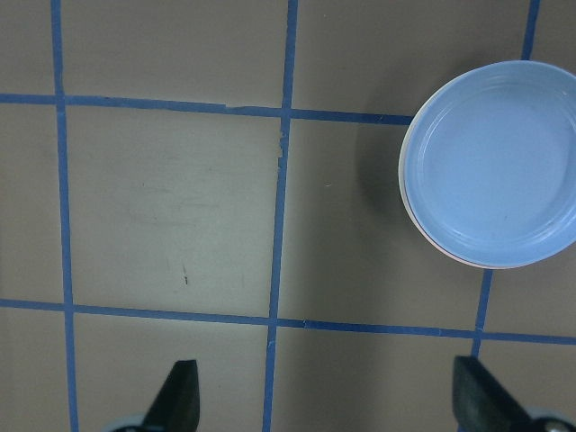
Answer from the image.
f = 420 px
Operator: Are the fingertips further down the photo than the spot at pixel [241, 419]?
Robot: no
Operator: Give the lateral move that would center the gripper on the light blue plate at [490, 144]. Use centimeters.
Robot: 19.9 to the right
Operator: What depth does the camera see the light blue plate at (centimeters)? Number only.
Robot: 43.9
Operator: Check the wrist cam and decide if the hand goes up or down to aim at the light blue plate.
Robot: up
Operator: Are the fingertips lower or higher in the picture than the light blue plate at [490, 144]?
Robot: lower
